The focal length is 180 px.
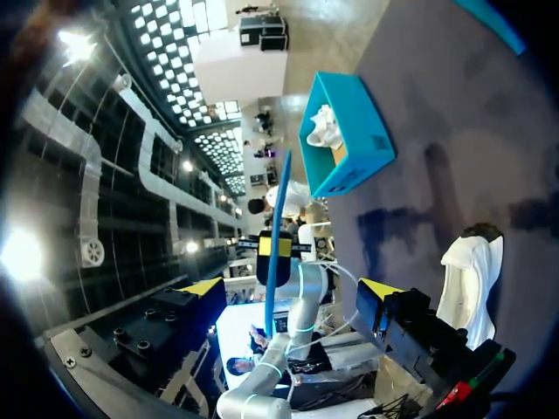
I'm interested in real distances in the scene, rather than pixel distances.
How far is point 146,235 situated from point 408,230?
621.5 cm

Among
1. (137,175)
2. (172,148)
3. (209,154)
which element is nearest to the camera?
(137,175)

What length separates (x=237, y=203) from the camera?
25.245 feet

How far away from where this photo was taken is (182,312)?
6.2 cm

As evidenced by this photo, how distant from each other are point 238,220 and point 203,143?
12.151 feet

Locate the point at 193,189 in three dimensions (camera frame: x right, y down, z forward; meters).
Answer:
(-4.124, -1.040, 6.892)

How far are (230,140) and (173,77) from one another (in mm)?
3701

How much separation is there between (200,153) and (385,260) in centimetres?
834.6

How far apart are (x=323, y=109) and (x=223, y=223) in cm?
779.3

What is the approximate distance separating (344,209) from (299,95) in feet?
12.897

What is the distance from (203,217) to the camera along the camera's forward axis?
741.9cm

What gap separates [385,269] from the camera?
500mm

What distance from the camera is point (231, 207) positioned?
25.454 ft

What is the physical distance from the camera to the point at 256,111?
20.503ft

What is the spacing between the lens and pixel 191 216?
6.697m

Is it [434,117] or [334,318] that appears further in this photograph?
[334,318]

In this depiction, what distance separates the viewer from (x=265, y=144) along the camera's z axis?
22.898ft

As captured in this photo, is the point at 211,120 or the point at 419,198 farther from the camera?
the point at 211,120

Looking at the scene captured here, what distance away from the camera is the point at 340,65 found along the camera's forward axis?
1690 millimetres

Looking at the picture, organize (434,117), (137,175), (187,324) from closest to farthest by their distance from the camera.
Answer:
(187,324) < (434,117) < (137,175)

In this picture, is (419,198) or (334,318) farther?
(334,318)

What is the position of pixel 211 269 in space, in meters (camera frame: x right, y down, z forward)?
(-3.493, 2.385, 7.251)

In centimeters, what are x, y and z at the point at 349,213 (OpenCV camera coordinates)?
(23.2, -0.5, 71.4)
